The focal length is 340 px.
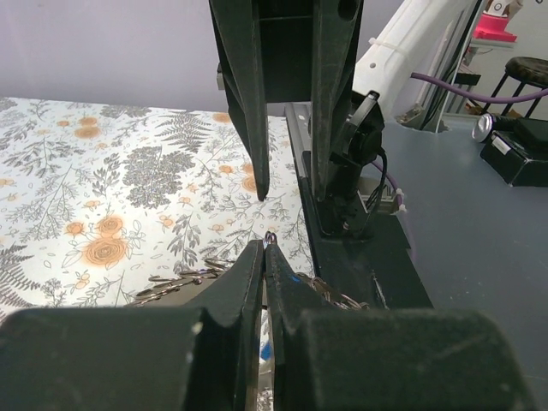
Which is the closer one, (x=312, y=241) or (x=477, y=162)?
(x=312, y=241)

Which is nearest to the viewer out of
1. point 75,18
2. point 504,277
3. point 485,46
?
point 504,277

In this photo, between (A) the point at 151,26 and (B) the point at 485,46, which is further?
(B) the point at 485,46

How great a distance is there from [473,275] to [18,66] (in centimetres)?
82.2

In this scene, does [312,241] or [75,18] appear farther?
[75,18]

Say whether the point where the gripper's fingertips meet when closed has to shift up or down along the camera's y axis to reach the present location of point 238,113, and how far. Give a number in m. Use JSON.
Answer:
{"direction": "up", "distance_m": 0.071}

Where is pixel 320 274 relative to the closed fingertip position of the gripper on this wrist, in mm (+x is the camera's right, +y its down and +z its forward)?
(62, 57, 233)

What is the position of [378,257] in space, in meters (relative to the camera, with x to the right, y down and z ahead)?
(0.135, 0.059, 0.407)

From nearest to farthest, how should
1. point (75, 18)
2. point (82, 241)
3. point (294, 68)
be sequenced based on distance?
point (294, 68), point (82, 241), point (75, 18)

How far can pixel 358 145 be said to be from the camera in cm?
40.3

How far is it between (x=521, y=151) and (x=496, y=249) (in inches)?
8.83

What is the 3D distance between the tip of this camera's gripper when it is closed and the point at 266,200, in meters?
0.320

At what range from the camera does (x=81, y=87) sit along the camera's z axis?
648 millimetres

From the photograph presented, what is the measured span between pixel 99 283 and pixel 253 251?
27.4cm

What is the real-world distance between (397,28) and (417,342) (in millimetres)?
451

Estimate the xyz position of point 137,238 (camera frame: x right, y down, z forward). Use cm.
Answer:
(-15.2, 3.5, 39.1)

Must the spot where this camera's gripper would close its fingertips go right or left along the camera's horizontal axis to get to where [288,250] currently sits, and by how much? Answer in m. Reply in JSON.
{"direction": "right", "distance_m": 0.026}

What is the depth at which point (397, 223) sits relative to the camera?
458mm

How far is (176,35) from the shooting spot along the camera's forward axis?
23.60 inches

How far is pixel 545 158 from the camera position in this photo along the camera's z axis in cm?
54.0

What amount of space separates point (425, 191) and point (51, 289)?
515mm

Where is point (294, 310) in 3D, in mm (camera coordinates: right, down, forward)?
(6, 23, 75)

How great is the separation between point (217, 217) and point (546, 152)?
0.551m

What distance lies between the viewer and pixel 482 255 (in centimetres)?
43.0

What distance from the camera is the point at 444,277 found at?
394 millimetres

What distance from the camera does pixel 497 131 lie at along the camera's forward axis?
23.63 inches

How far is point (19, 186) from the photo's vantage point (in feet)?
1.440
